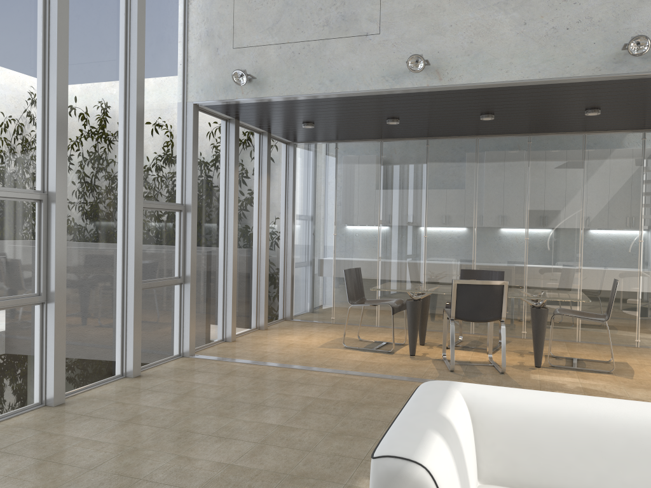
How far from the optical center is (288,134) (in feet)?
25.5

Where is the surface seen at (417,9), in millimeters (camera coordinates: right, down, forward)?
(835, -2136, 5127)

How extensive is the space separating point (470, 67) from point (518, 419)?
11.8ft

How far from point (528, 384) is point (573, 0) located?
3360 mm

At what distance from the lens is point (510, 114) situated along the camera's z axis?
6213 millimetres

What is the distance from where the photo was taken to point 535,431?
87.1 inches

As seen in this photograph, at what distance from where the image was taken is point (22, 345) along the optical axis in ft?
13.5

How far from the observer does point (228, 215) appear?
6829 mm

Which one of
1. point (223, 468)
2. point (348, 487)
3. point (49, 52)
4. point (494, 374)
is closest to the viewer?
point (348, 487)

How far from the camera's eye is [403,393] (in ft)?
15.7

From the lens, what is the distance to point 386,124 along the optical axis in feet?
22.7

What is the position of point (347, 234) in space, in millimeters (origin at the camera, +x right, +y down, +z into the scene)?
(321, -144, 8250)

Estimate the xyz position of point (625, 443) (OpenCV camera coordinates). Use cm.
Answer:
(112, 74, 211)

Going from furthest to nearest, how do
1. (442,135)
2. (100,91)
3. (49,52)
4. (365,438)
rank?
(442,135)
(100,91)
(49,52)
(365,438)

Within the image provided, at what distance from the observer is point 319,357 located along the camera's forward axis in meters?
6.11

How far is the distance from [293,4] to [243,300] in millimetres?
3671

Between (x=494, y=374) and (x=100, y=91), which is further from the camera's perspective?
(x=494, y=374)

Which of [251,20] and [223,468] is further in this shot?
[251,20]

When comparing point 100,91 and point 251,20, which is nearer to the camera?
point 100,91

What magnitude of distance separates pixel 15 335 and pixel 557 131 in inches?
251

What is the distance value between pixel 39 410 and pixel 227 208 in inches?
128

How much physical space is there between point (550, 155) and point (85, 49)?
221 inches

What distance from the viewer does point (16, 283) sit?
13.3 feet
